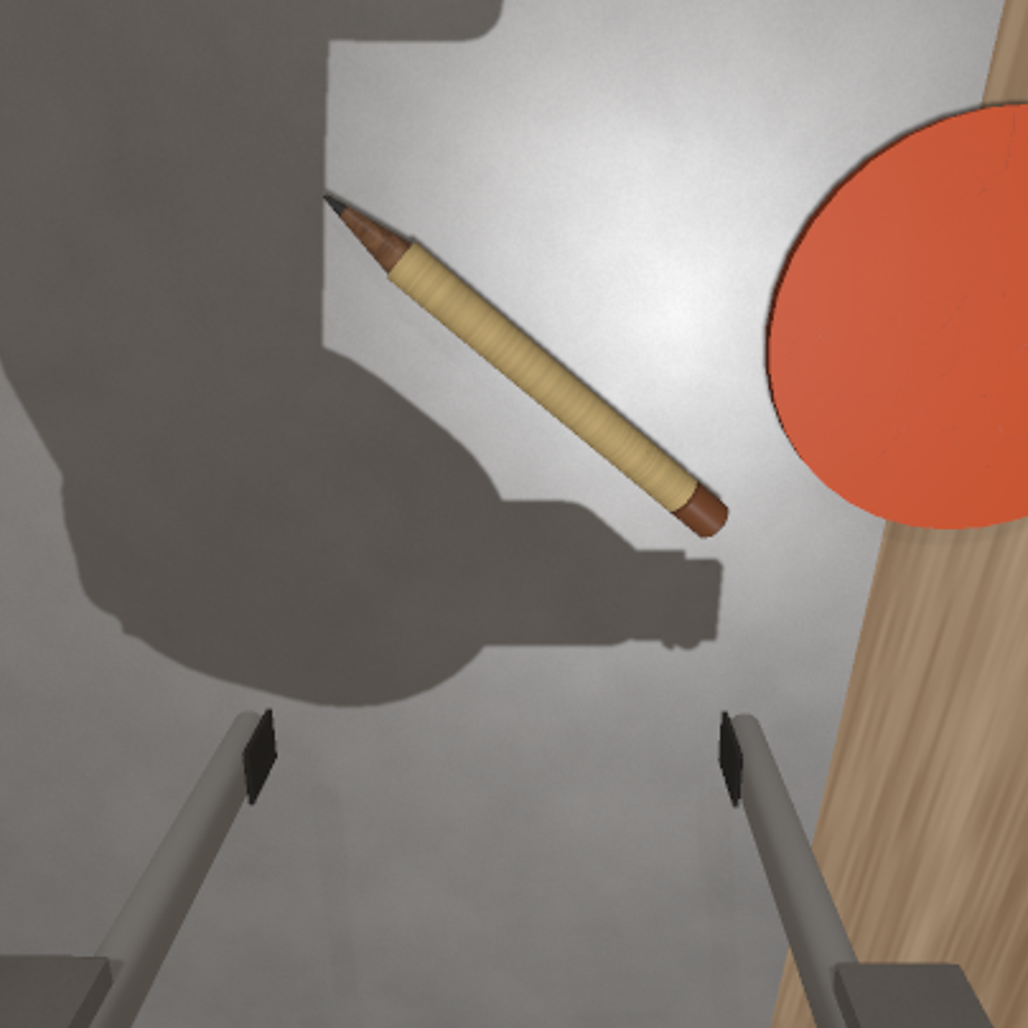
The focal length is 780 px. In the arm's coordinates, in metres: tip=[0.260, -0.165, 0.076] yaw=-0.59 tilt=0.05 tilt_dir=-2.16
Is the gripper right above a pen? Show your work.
Pen: at (538, 372)
Where the gripper would land: (504, 635)
Offset right in the image: about 0.008 m
Offset up in the image: about 0.074 m
Image right, in the arm's axes = (cos(yaw), sin(yaw)) = (cos(-0.59), sin(-0.59)) = (0.831, -0.556)
Image up, in the arm's axes = (-sin(yaw), cos(yaw)) = (0.556, 0.831)
Move = offset right * image right + offset up * image up = 0.008 * (0.831, -0.556) + 0.074 * (0.556, 0.831) = (0.048, 0.057) m
Goal = tip + move = (0.260, -0.165) + (0.048, 0.057) = (0.308, -0.108) m
Distance to move = sqrt(0.048^2 + 0.057^2) = 0.075 m
Lined up (within 0.02 m)? 0.075 >= 0.02, so no
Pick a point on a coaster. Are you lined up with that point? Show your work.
Coaster: at (988, 316)
Where the gripper would land: (504, 635)
Offset right in the image: about 0.108 m
Offset up in the image: about 0.085 m
Image right, in the arm's axes = (cos(yaw), sin(yaw)) = (cos(-0.59), sin(-0.59)) = (0.831, -0.556)
Image up, in the arm's axes = (-sin(yaw), cos(yaw)) = (0.556, 0.831)
Move = offset right * image right + offset up * image up = 0.108 * (0.831, -0.556) + 0.085 * (0.556, 0.831) = (0.137, 0.011) m
Goal = tip + move = (0.260, -0.165) + (0.137, 0.011) = (0.397, -0.154) m
Distance to move = sqrt(0.137^2 + 0.011^2) = 0.137 m
Lined up (within 0.02 m)? 0.137 >= 0.02, so no
